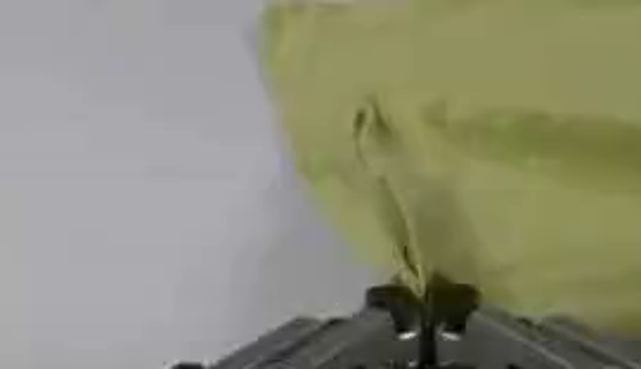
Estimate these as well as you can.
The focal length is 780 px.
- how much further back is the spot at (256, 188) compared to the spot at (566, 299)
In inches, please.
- 3.7 inches
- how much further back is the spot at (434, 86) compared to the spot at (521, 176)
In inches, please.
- 2.3 inches
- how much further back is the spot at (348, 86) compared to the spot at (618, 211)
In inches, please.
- 3.7 inches
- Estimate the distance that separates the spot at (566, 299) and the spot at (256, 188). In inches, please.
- 5.6 inches
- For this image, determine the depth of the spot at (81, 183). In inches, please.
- 13.5 inches
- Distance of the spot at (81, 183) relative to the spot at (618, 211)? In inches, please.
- 8.7 inches
